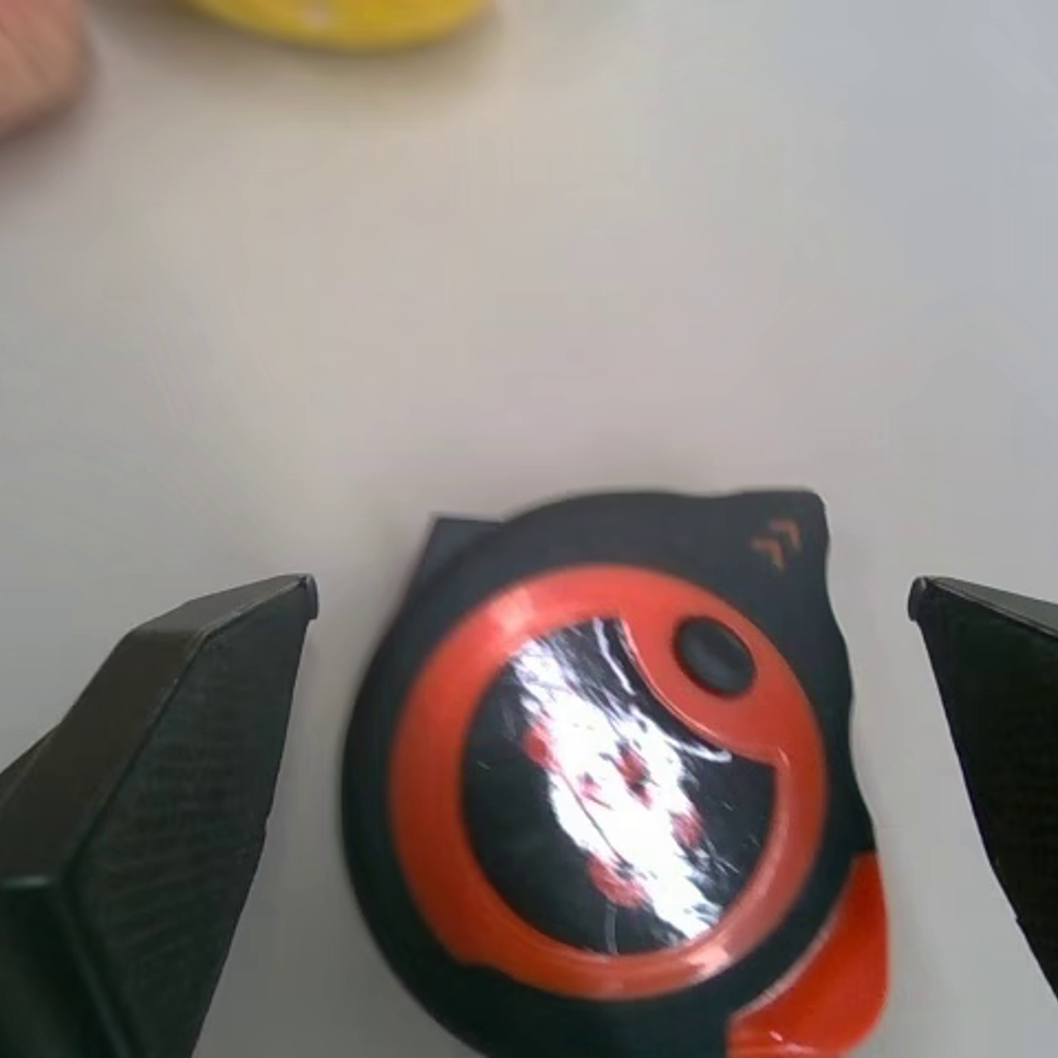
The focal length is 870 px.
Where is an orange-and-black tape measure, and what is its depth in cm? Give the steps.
Pixel: (607, 825)
Endpoints: (344, 780), (850, 773)
Size in the image = √((850 - 344)² + (780 - 773)²) = 506 px
Physical size ≈ 5.5 cm
Distance from the camera = focal length × physical size / size in the image = 870 × 5.5 / 506 = 9.5 cm
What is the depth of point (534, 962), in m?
0.083
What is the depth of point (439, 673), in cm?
9.2
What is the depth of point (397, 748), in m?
0.090
